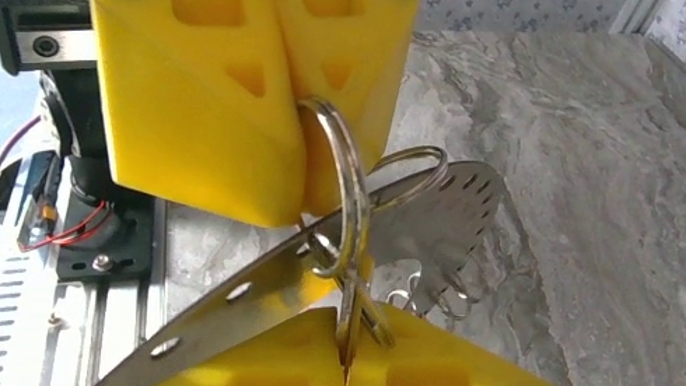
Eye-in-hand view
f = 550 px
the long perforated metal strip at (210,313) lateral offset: 2.0 centimetres left
